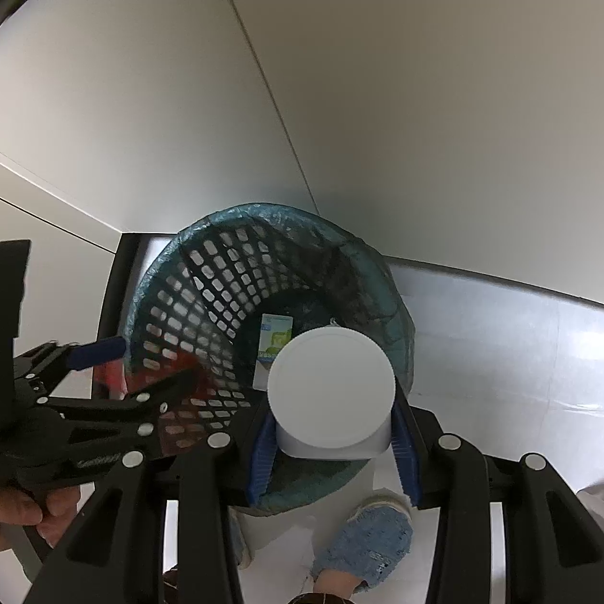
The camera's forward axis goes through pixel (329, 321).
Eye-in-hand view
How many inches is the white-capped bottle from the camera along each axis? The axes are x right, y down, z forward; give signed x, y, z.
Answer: -0.1, 0.8, 3.6
